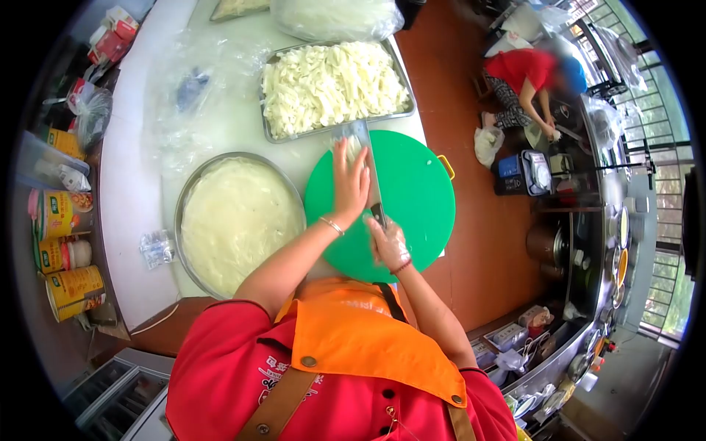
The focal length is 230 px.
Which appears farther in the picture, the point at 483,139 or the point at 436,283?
the point at 436,283

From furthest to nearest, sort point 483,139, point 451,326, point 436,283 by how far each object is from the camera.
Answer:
1. point 436,283
2. point 483,139
3. point 451,326

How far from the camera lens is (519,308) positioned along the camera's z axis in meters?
1.316

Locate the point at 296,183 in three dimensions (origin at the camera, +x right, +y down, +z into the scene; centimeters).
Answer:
(-15.4, -10.4, 56.9)

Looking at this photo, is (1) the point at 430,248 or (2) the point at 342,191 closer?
(2) the point at 342,191

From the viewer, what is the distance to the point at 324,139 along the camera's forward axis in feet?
1.891

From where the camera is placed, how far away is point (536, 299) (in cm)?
128.1

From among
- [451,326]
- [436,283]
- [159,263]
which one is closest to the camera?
[451,326]

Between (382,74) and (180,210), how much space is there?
726 millimetres

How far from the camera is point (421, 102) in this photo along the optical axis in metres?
1.487

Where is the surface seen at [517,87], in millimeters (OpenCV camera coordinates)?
(1012, -844, 944)

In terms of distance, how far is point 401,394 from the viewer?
18.3cm

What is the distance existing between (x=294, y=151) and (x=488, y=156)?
4.598 ft

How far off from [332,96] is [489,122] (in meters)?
1.411

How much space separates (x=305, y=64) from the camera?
51.5cm

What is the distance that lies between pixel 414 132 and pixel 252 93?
0.510m

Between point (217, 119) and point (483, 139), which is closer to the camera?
point (217, 119)

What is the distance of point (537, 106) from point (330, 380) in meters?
1.978

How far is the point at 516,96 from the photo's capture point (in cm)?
100.3

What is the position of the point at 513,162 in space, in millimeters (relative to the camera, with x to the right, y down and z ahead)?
(1086, -415, 1235)

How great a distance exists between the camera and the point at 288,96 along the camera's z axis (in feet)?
1.682

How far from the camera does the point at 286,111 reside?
1.719ft

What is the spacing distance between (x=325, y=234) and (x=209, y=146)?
1.493ft
